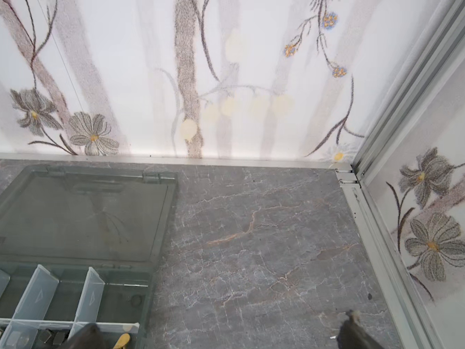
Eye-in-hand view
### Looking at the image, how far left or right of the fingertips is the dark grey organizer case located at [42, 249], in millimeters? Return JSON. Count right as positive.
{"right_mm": -276}

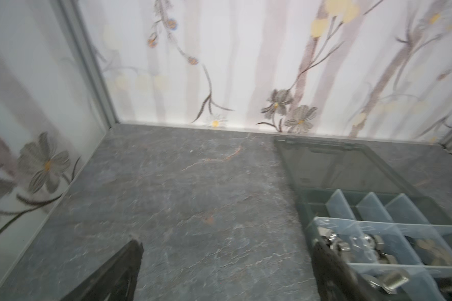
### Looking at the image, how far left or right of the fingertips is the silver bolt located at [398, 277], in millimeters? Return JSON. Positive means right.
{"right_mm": 267}

